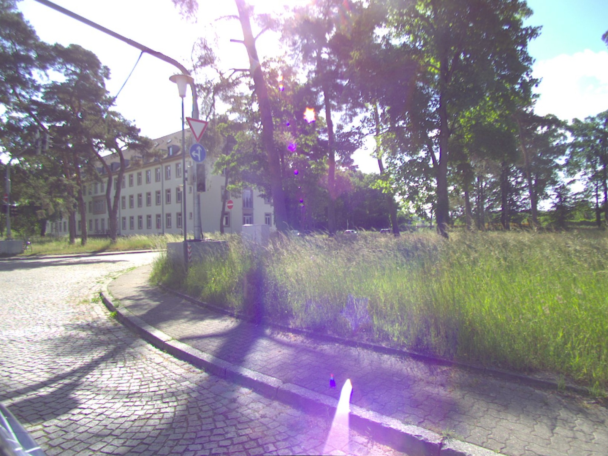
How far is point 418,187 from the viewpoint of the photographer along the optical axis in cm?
2126

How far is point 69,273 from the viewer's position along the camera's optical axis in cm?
1459

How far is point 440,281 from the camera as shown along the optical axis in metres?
4.76

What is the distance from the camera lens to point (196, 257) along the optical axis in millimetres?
10572

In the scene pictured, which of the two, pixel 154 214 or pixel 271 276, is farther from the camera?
pixel 154 214

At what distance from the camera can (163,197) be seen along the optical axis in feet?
186

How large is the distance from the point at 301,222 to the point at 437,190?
90.6 ft

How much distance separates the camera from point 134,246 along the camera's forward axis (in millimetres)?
31297

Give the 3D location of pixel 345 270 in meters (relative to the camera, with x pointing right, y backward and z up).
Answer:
(0.65, -5.90, -0.65)

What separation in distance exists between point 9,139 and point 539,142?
4913 centimetres

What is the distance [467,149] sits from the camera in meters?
21.9

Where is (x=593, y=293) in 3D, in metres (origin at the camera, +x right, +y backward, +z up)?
(2.90, -3.80, -0.64)

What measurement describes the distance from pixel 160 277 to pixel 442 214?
13984 millimetres

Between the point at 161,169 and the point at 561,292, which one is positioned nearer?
the point at 561,292

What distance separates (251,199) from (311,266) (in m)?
52.6

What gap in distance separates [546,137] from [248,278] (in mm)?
46581

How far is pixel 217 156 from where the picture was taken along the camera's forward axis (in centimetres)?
1865

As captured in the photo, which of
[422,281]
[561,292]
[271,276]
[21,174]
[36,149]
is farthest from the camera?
[21,174]

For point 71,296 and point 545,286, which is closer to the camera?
point 545,286

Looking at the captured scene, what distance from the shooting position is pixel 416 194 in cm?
2188

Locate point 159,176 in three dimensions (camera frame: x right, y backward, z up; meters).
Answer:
(-23.94, -62.59, 8.19)

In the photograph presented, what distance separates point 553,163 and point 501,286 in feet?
150

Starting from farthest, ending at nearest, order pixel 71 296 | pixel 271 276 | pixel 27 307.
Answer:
pixel 71 296 → pixel 27 307 → pixel 271 276
